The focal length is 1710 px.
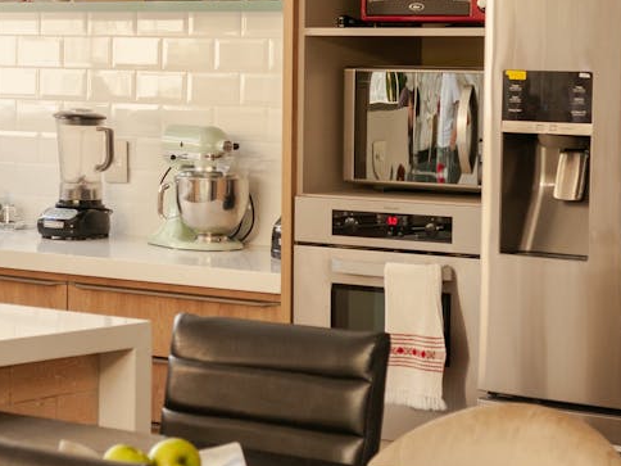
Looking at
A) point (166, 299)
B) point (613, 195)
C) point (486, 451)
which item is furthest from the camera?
point (166, 299)

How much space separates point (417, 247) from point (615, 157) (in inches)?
24.6

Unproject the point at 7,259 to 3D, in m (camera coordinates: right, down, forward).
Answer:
(-0.90, 0.08, 5.05)

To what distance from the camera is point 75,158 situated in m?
5.51

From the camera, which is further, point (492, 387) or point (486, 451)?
point (492, 387)

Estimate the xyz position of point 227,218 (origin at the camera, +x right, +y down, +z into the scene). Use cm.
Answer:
(-25, -4, 514)

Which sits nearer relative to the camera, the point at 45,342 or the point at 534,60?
the point at 45,342

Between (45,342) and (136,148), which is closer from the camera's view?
(45,342)

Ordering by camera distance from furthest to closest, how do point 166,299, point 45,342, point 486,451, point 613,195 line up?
point 166,299 → point 613,195 → point 45,342 → point 486,451

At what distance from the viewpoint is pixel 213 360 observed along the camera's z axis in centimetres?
296

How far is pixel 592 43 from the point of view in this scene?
4.03 m

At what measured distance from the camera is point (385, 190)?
4.74m

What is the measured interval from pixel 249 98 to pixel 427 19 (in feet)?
3.02

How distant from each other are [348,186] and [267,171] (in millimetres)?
542

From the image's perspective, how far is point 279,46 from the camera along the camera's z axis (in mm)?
5244

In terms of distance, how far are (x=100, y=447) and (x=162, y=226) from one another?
2668 millimetres

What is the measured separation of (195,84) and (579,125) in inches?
68.1

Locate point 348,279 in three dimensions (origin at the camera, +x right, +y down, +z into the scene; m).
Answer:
(0.10, 0.12, 4.49)

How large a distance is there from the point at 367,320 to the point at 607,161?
847mm

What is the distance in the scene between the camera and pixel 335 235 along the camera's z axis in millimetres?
4534

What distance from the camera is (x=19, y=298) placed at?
506 centimetres

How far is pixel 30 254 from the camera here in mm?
4998

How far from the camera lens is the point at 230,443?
2.70 meters
